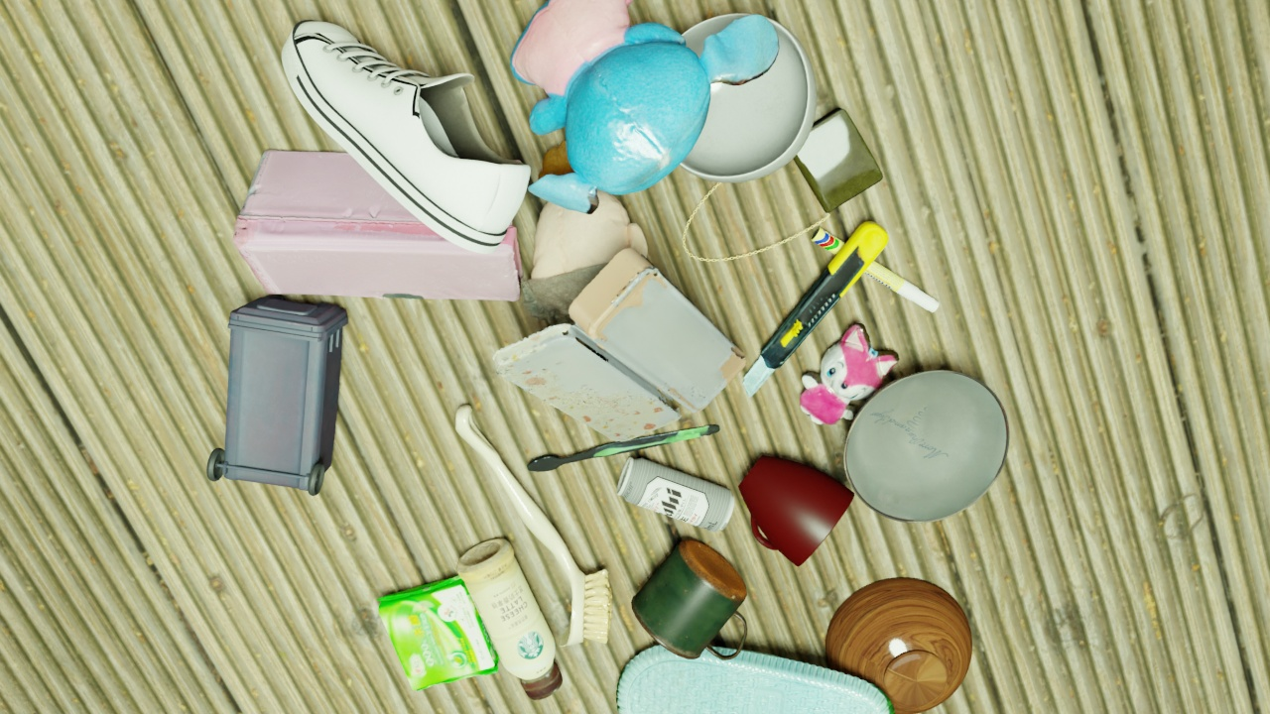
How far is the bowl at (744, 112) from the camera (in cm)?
75.4
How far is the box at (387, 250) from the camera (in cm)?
80.1
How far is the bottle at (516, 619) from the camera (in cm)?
89.7
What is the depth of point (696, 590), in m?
0.833
